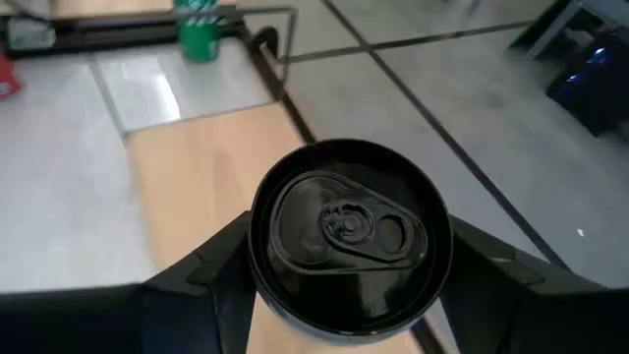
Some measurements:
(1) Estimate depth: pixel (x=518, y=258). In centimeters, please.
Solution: 7.3 centimeters
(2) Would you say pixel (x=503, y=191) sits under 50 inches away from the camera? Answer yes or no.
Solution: no
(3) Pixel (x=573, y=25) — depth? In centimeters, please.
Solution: 212.8 centimeters
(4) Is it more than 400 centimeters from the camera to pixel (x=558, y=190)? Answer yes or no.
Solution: no
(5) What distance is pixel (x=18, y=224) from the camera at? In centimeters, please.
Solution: 33.4 centimeters
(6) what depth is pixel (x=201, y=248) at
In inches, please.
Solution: 3.0 inches
